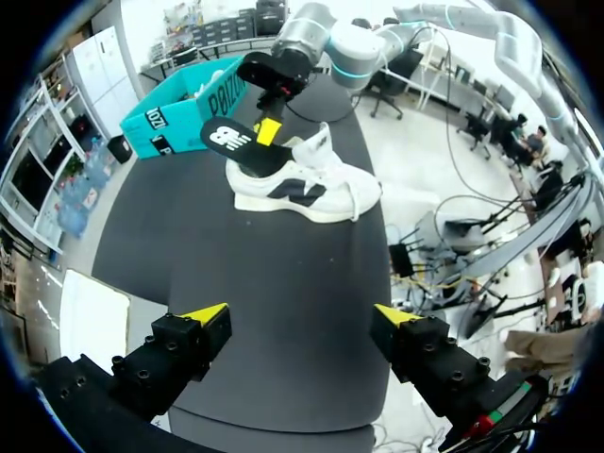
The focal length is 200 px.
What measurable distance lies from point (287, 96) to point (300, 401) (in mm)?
490

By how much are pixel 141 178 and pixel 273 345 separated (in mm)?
542

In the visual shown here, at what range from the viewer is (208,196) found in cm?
38.7

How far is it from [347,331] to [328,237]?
6.65 inches

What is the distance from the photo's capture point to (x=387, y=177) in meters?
1.462

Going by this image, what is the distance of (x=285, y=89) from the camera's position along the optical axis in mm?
256

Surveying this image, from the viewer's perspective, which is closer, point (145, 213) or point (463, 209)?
point (145, 213)

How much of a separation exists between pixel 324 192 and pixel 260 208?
0.416 feet

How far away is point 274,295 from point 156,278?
23.8 cm

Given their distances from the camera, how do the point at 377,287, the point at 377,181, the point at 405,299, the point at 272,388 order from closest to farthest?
the point at 272,388
the point at 377,287
the point at 377,181
the point at 405,299

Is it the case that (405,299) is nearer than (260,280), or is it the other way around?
(260,280)

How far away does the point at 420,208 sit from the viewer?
4.419 ft

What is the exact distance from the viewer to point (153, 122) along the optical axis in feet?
1.104

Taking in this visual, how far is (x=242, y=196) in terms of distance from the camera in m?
0.364

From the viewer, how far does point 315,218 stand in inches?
14.25

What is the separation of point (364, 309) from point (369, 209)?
198 millimetres

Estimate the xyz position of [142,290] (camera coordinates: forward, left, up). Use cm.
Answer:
(28.9, 31.6, -11.6)

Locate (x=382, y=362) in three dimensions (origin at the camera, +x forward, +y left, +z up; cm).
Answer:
(26.3, -13.5, -22.1)

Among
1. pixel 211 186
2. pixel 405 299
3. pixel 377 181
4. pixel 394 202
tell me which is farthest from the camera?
pixel 394 202

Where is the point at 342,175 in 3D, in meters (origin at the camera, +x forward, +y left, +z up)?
(0.320, -0.066, 0.095)

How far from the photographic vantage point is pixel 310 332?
0.937ft

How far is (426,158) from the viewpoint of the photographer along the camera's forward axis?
1.639 meters

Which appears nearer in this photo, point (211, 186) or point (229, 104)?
point (211, 186)
